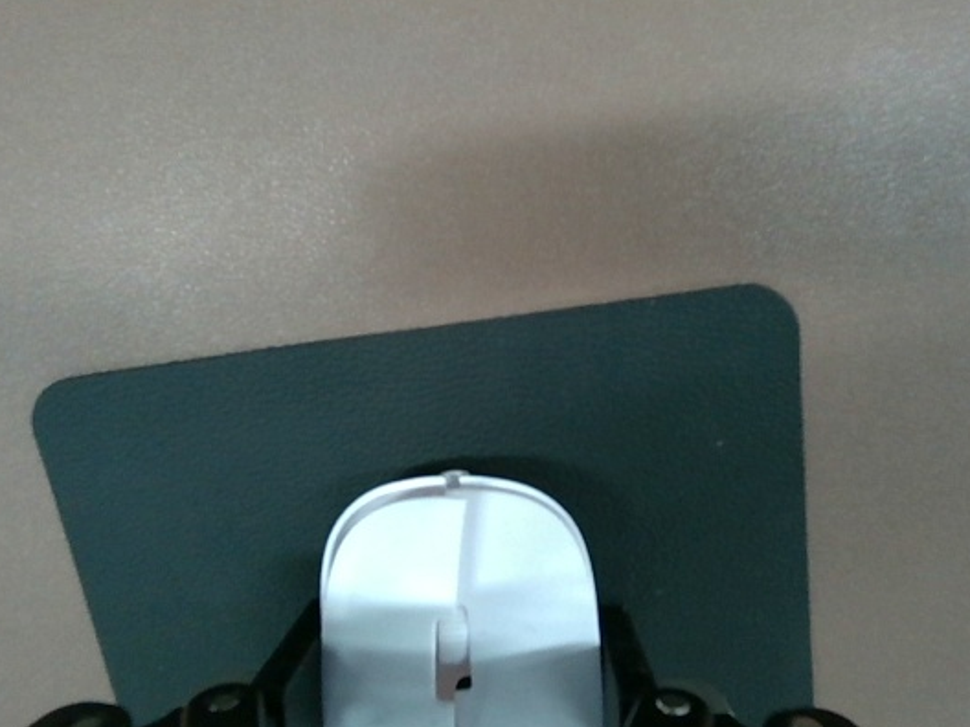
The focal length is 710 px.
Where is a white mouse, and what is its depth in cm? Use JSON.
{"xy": [462, 674], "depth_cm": 13.4}
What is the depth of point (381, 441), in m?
0.153
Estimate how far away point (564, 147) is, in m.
0.140
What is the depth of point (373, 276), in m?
0.146
